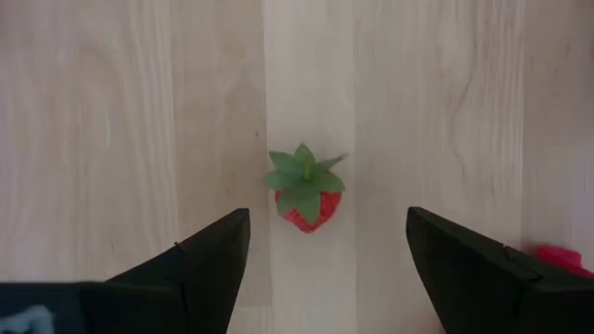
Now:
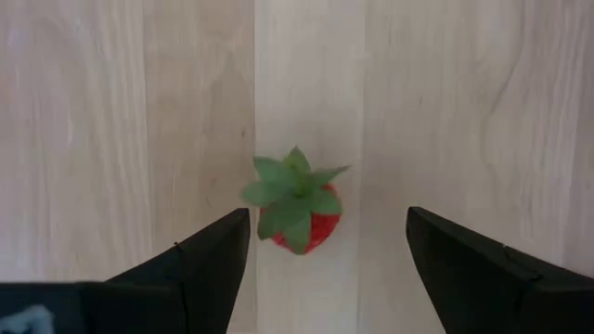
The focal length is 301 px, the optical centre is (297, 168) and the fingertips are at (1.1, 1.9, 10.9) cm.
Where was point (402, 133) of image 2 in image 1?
[386, 130]
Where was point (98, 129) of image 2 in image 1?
[133, 134]
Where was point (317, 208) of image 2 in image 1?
[324, 188]
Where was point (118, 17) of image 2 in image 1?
[150, 40]
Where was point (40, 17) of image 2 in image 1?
[83, 41]
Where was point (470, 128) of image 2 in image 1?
[440, 125]
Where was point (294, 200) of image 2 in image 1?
[304, 184]
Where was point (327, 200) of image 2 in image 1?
[332, 181]
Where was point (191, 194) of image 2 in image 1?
[213, 187]
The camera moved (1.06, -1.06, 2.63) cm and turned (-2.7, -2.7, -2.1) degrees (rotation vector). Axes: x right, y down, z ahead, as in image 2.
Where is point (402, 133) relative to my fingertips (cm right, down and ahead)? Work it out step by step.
In image 1: (386, 130)
Lens distortion: small
Without the rotation = (386, 130) rotated by (2.7, 2.7, 2.1) degrees = (404, 118)
Parallax in y = 118 - 133 = -15 px
Pixels from centre = 118 - 168 = -50 px
Depth = (focal length · move down - pixels from centre · move ahead) / parallax = (301 · (-1.06) - (-50) · 2.63) / (-15) = (-319.06 - (-131.5)) / (-15) = -187.56 / (-15) = 12.5 cm
Right of the camera = (x - centre x) · depth / focal length = (402 - 297) · 12.5 / 301 = 4.4 cm
Down from the camera = (y - centre y) · depth / focal length = (133 - 168) · 12.5 / 301 = -1.5 cm
From the fingertips = (right, down, depth) - fingertips = (4.4, -1.5, 12.5) - (1.1, 1.9, 10.9) = (3.3, -3.4, 1.6) cm
Is that point where the fingertips would close? no
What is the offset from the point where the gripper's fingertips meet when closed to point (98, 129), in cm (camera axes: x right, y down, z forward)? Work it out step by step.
In image 1: (133, 134)
Lens distortion: small
Without the rotation = (133, 134) rotated by (2.7, 2.7, 2.1) degrees = (151, 115)
Parallax in x = 151 - 98 = 53 px
Pixels from centre = 151 - 297 = -146 px
Depth = (focal length · move right - pixels from centre · move ahead) / parallax = (301 · 1.06 - (-146) · 2.63) / 53 = (319.06 - (-383.98)) / 53 = 703.04 / 53 = 13.3 cm
Right of the camera = (x - centre x) · depth / focal length = (98 - 297) · 13.3 / 301 = -8.8 cm
Down from the camera = (y - centre y) · depth / focal length = (129 - 168) · 13.3 / 301 = -1.7 cm
From the fingertips = (right, down, depth) - fingertips = (-8.8, -1.7, 13.3) - (1.1, 1.9, 10.9) = (-9.9, -3.6, 2.4) cm
Is that point where the fingertips would close? no
